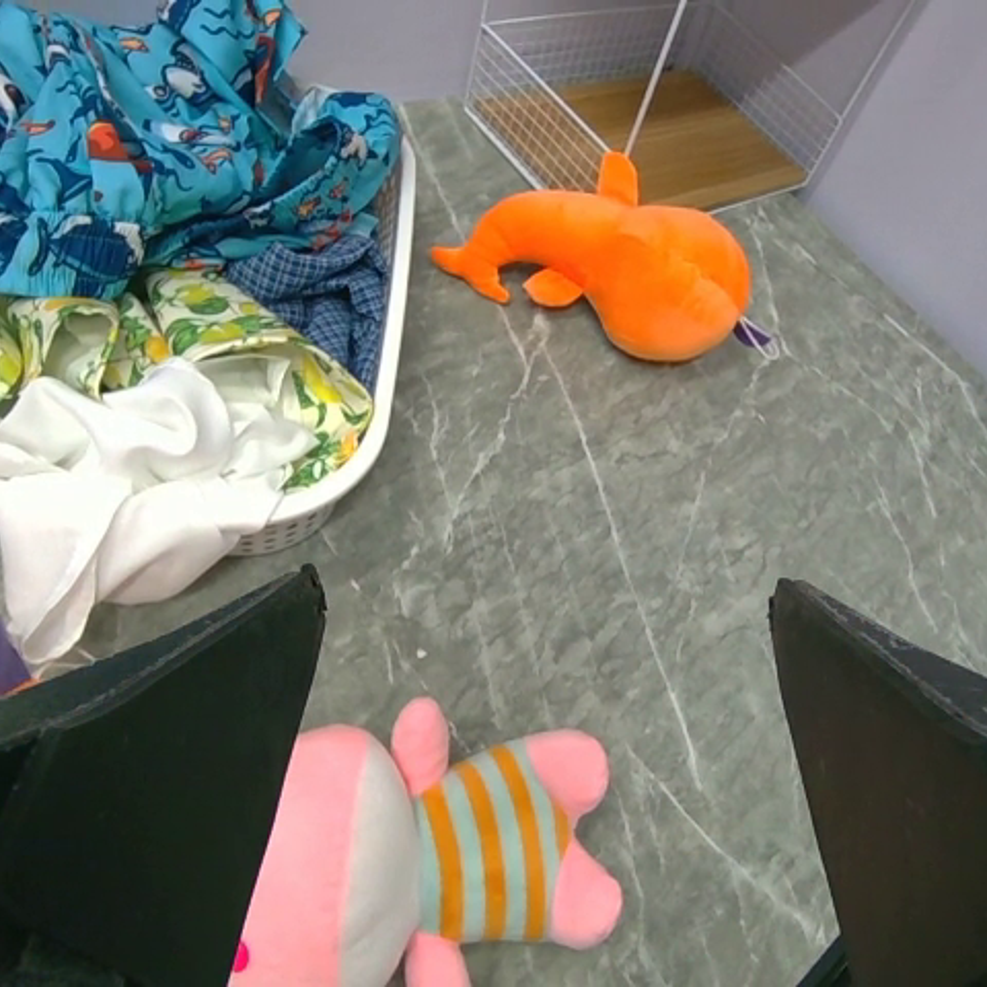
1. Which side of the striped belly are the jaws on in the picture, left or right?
right
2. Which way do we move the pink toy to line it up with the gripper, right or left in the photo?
right
